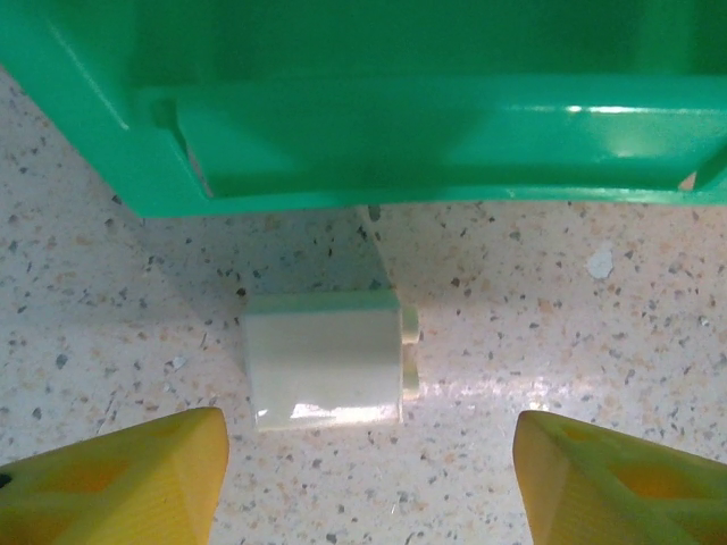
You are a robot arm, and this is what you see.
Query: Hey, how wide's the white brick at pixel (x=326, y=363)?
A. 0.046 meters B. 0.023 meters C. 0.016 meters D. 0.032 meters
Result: A
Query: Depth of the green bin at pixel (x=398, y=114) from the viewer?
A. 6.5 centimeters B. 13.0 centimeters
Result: A
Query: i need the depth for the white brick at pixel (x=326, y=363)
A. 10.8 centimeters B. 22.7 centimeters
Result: A
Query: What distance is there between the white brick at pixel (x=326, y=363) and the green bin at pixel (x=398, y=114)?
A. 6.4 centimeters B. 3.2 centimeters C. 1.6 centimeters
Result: A
